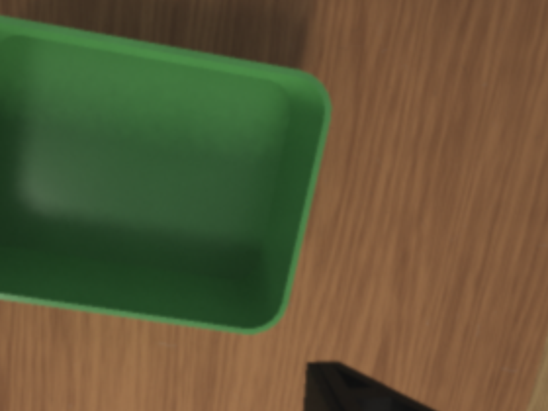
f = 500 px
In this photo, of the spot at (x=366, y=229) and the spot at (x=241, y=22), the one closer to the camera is the spot at (x=241, y=22).
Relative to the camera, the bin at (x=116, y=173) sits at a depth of 354 mm.
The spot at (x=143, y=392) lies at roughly 401 mm from the camera.
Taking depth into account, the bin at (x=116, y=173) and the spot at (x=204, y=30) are 120 mm apart.
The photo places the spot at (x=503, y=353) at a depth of 457 mm.
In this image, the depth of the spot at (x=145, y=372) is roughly 397 mm.
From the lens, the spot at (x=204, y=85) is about 353 mm away.
